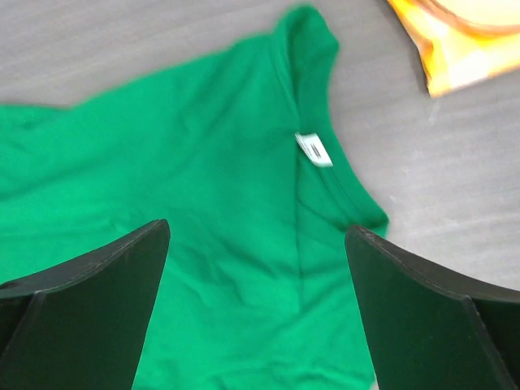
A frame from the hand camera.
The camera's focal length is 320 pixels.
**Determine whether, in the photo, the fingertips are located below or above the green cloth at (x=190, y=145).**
below

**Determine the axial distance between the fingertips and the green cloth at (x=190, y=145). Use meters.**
about 0.134 metres

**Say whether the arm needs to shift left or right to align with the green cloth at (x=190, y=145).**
left

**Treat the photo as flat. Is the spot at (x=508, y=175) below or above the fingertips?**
above

